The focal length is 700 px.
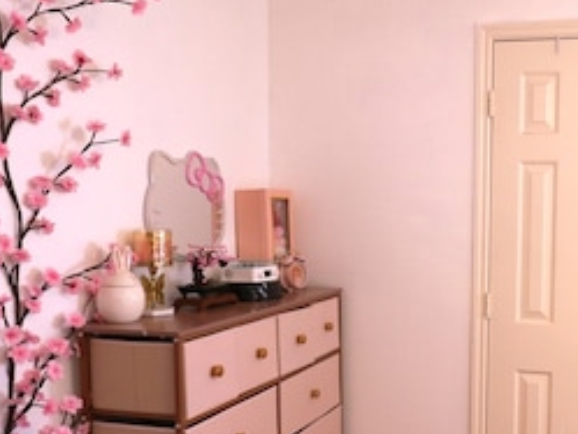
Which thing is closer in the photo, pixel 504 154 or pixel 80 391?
pixel 80 391

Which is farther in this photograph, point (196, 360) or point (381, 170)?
point (381, 170)

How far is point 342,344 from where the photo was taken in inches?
111

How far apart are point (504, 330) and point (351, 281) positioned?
65 centimetres

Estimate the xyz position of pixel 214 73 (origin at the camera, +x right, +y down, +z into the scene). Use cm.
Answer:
(-23, -49, 265)

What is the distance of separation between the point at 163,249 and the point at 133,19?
26.7 inches

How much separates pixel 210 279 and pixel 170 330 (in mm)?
604

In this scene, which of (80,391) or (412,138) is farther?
(412,138)

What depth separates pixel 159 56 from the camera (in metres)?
2.39

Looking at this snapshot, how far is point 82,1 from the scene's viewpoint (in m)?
2.11

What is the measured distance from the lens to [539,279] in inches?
97.2

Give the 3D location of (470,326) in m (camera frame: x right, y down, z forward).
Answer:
(0.69, 0.42, 2.59)

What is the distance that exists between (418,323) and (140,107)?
1.24 metres

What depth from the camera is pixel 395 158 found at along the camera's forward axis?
107 inches

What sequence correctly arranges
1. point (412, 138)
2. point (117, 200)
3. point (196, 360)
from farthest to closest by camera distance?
1. point (412, 138)
2. point (117, 200)
3. point (196, 360)

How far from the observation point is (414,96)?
2.69 meters

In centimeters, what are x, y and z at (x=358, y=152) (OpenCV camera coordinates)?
(28, -25, 280)

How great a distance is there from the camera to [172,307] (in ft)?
7.34

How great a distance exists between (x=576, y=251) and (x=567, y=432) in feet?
2.26

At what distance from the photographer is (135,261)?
2.22m

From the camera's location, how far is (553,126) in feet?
8.00

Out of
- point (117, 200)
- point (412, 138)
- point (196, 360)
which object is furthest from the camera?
point (412, 138)

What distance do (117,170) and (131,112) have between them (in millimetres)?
183
